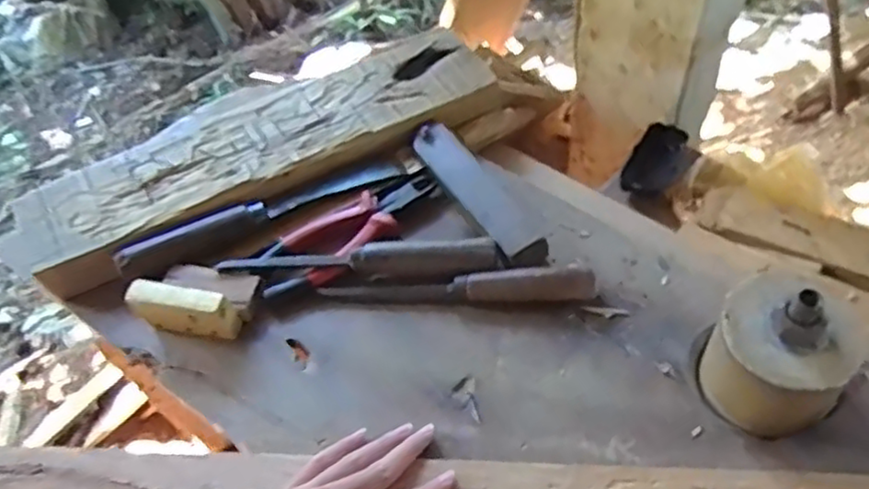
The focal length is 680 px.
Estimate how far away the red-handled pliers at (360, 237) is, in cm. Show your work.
Edge pixels: (268, 301), (427, 172)
Real span across the line of sight ~ 18.8 cm
Apparent span = sqrt((427 - 268)**2 + (301 - 172)**2) = 205 px
Depth = focal length * real span / apparent span = 680 * 18.8 / 205 = 62.4 cm
